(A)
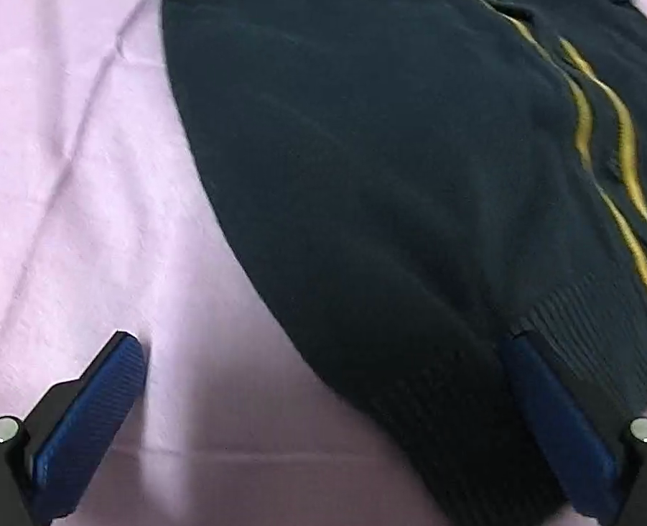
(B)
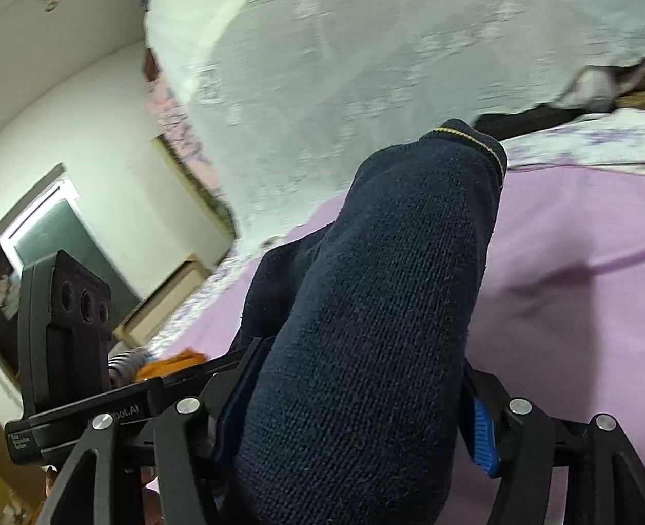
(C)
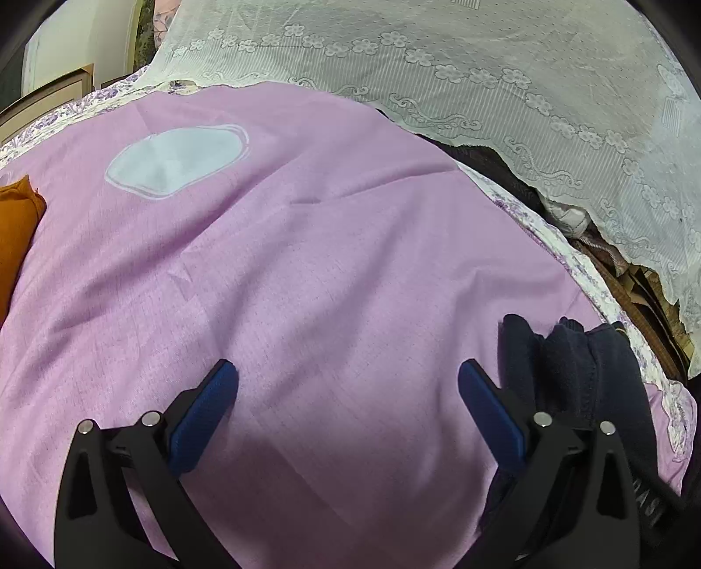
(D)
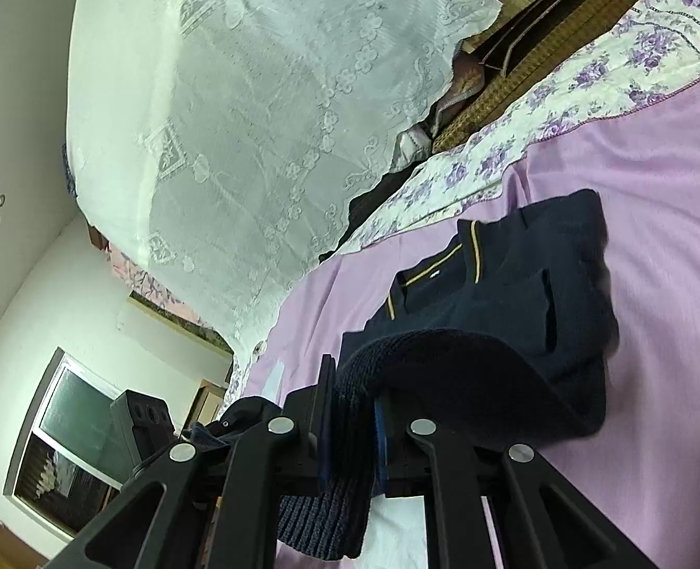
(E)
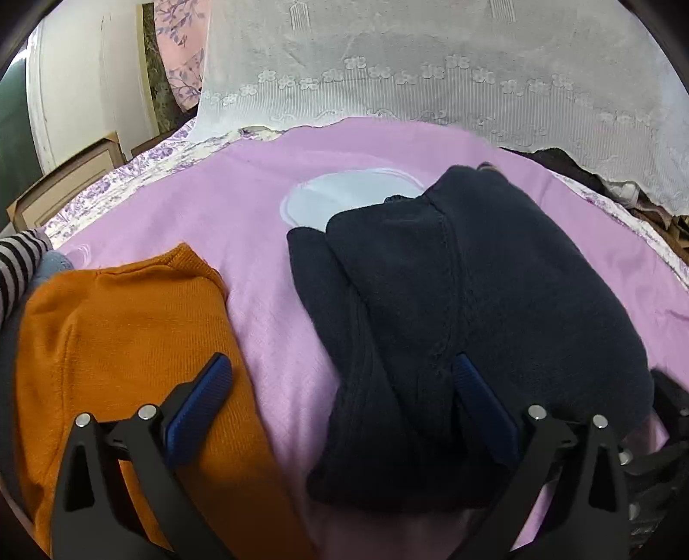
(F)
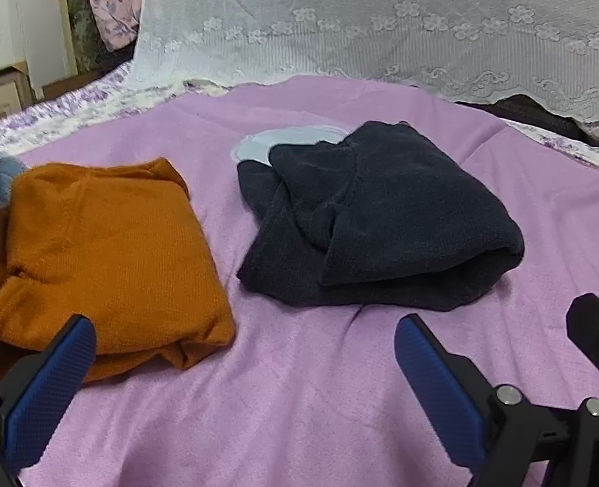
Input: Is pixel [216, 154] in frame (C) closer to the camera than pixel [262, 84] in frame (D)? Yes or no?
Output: yes
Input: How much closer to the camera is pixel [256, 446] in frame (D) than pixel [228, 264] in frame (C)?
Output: 7.7 cm
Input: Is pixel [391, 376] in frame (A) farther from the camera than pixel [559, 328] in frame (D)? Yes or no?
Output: no
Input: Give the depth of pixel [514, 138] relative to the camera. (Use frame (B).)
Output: approx. 41.2 cm
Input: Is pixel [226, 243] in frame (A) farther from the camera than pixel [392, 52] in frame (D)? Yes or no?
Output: no
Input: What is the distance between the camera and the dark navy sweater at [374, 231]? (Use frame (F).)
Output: approx. 21.9 cm
